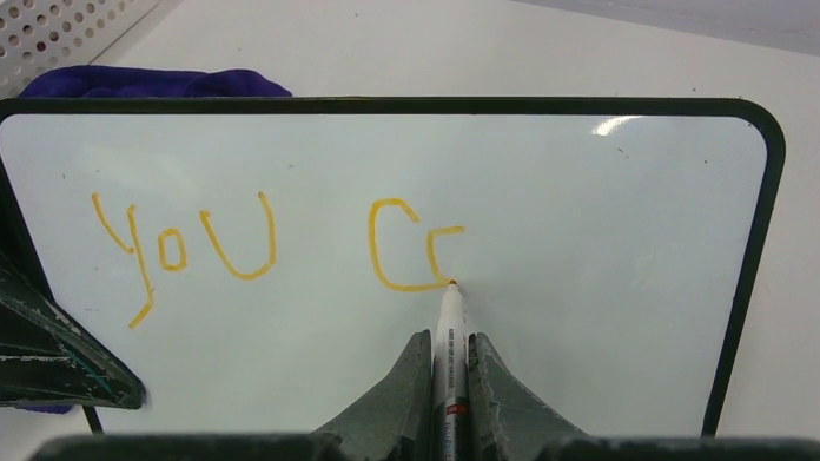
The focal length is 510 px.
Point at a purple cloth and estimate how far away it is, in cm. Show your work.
Pixel: (236, 83)
Edge pixels: (32, 81), (271, 81)
Apparent size = 271 - 32 = 239 px
Actual size ≈ 19.0 cm
Depth = focal length * actual size / apparent size = 510 * 19.0 / 239 = 40.5 cm
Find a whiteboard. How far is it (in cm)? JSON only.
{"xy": [579, 209], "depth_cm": 18.1}
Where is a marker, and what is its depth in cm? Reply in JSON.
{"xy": [454, 429], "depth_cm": 10.2}
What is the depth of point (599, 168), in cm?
17.6
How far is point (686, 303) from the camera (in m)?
0.189
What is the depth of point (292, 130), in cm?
18.1
